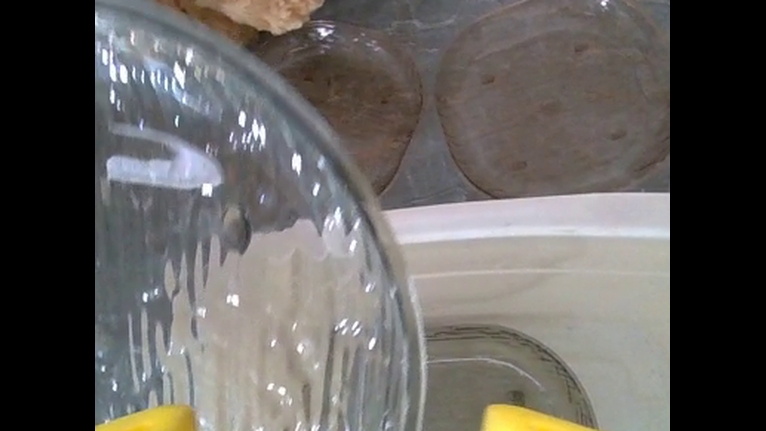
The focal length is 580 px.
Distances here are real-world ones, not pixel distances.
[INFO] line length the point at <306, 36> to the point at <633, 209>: 32 cm
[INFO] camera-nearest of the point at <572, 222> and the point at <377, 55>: The point at <572, 222>
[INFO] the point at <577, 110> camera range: 38 cm
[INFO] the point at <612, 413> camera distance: 33 cm
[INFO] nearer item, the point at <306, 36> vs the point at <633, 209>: The point at <633, 209>
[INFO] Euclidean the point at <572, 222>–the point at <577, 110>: 21 cm
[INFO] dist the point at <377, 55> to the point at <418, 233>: 26 cm
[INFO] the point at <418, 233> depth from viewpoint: 20 cm
